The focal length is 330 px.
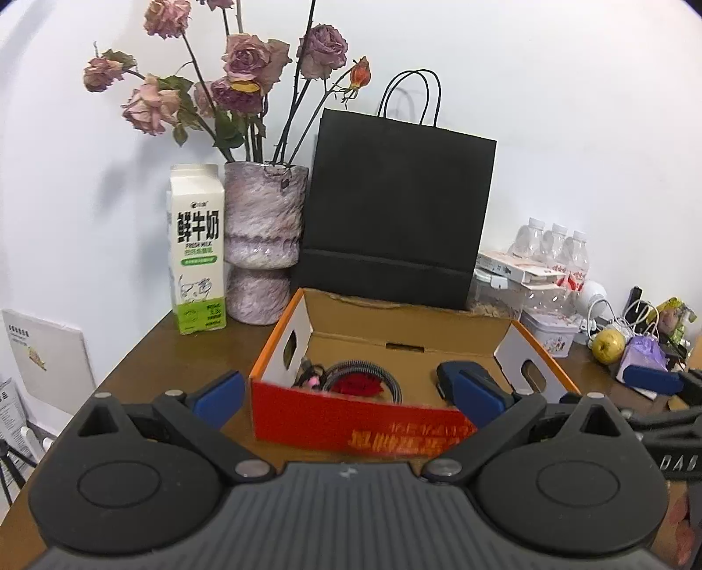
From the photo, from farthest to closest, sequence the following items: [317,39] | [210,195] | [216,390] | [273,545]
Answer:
[210,195], [317,39], [216,390], [273,545]

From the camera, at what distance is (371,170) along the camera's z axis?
0.417m

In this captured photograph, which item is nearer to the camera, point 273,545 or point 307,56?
point 273,545

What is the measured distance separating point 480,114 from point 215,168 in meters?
0.445

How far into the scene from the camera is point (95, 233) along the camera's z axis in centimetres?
52.4

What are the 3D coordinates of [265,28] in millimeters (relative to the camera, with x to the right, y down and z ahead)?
(-145, -458, 417)

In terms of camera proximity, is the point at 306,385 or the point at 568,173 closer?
the point at 306,385

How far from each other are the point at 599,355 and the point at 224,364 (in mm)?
627

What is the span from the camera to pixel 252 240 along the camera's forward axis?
1.380 feet

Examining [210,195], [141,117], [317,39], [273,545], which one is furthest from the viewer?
[210,195]

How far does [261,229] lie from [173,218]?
118 mm

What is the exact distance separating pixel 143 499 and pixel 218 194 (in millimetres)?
402

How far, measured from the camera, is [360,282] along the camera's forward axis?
1.513 feet

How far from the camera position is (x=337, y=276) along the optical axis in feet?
1.502

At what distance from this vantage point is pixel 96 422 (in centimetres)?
6.8

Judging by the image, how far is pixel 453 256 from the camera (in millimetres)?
450

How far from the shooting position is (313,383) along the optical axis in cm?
30.9

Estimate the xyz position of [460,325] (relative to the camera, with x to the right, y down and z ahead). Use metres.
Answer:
(0.160, 0.048, 0.457)

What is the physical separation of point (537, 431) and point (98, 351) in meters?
0.867

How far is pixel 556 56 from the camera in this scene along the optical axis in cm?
42.8

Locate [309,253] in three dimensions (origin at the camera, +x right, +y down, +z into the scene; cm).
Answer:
(-5.5, -5.3, 44.8)

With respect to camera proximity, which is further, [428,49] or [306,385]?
[428,49]

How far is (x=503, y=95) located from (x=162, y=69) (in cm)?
63.1
